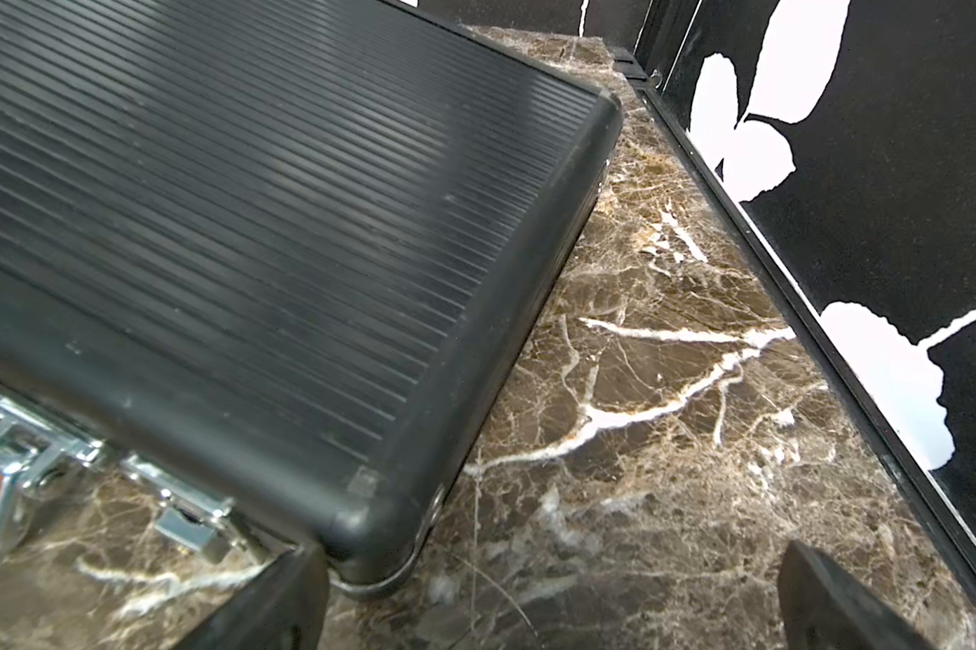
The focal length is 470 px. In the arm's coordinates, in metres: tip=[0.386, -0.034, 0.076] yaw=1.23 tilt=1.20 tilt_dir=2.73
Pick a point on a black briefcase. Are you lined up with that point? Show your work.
Black briefcase: pixel (208, 157)
Going straight down, the gripper lands at: (509, 621)
Gap right in the picture ≈ -0.107 m
Gap up in the picture ≈ 0.097 m
Picture right, in the arm's axes = (cos(yaw), sin(yaw)) = (cos(1.23), sin(1.23)) = (0.334, 0.942)
Picture up, in the arm's axes = (-sin(yaw), cos(yaw)) = (-0.942, 0.334)
Move = gap right · picture right + gap up · picture up = -0.107 · (0.334, 0.942) + 0.097 · (-0.942, 0.334) = (-0.127, -0.068) m
Target = tip + move = (0.386, -0.034) + (-0.127, -0.068) = (0.259, -0.102) m
Distance to move = √((-0.127)² + (-0.068)²) = 0.144 m
Lined up (within 0.02 m)? 0.144 ≥ 0.02, so no
